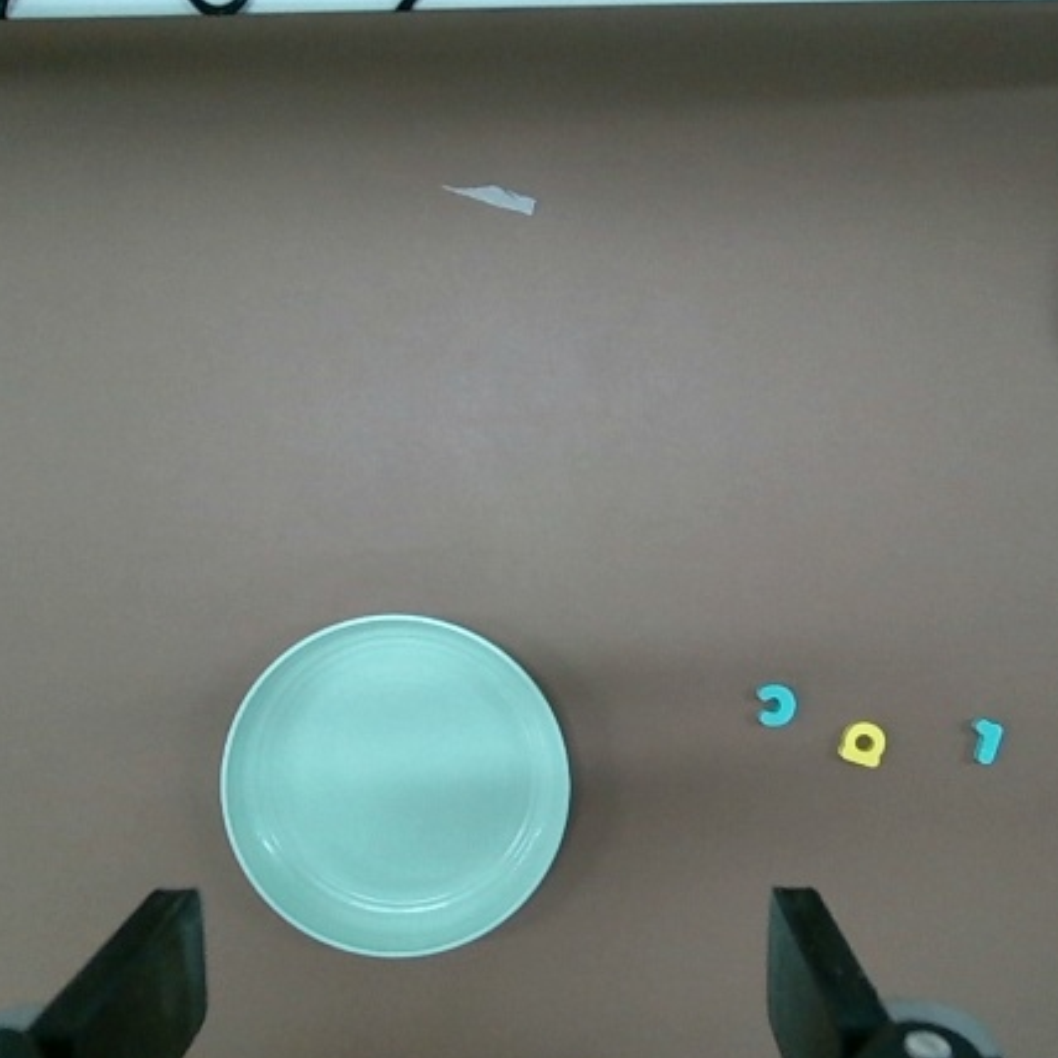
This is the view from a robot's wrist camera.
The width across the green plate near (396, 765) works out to 19.6 cm.
